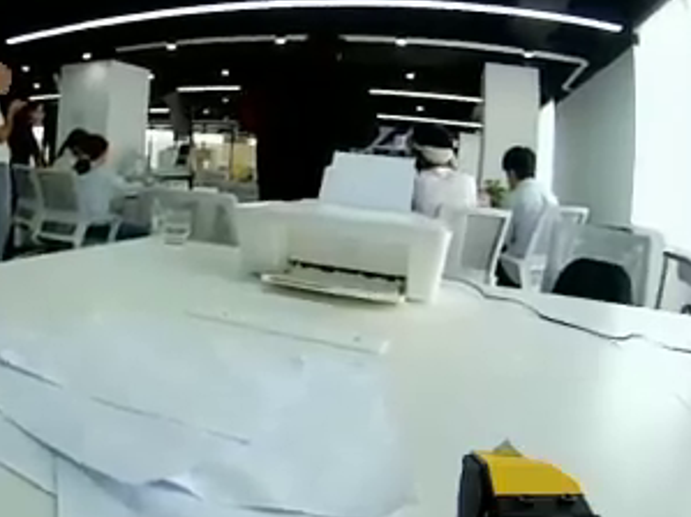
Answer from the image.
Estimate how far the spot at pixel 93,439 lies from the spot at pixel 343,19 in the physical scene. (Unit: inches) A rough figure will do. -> ~212 inches
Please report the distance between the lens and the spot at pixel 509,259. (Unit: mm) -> ~2709 millimetres
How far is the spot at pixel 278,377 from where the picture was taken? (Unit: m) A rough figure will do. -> ~0.51 metres
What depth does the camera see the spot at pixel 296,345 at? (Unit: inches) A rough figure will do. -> ~24 inches
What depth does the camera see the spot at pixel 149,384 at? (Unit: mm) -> ~429 millimetres
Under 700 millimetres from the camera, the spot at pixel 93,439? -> yes
